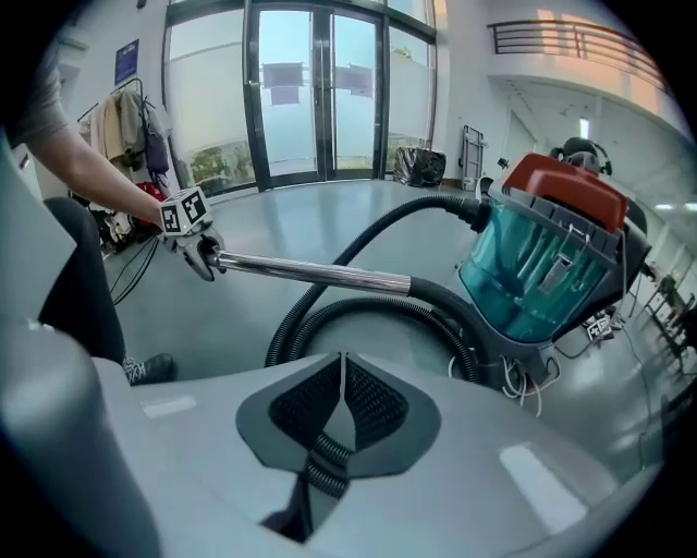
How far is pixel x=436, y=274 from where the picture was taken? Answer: 54.3cm.
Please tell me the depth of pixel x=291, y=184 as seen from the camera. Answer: 178.5cm.
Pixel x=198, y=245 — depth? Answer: 28.4cm.
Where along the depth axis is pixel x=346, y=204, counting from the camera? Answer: 118.0cm.
